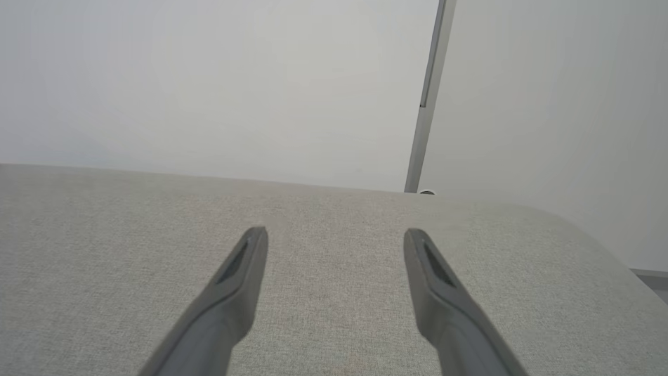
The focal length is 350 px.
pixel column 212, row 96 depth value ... 63 centimeters
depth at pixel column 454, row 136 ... 68 centimeters
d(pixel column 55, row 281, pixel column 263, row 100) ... 44 centimeters
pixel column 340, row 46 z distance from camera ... 59 centimeters
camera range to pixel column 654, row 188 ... 70 centimeters
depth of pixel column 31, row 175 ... 45 centimeters
